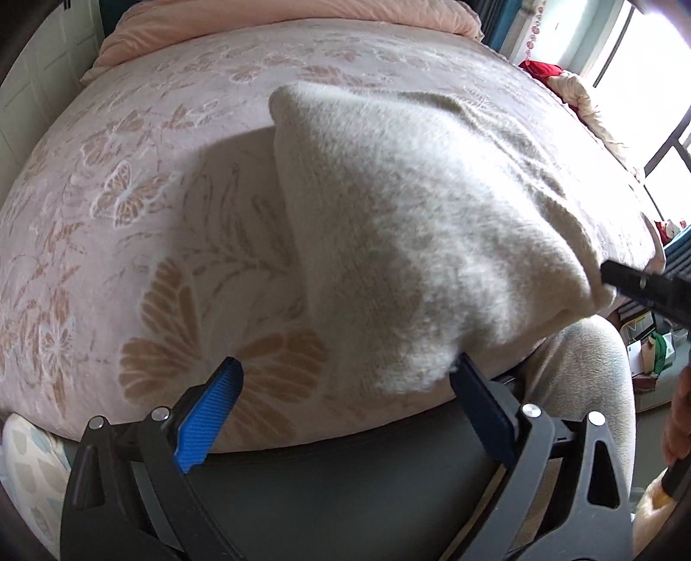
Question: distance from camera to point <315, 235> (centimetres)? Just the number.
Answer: 12.3

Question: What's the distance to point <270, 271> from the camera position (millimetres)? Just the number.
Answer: 172

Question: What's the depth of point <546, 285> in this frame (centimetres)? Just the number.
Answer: 10.3

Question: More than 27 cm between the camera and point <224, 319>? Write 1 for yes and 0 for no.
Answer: 0

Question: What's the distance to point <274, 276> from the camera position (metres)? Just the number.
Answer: 0.171

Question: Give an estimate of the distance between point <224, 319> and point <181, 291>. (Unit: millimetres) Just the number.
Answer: 40

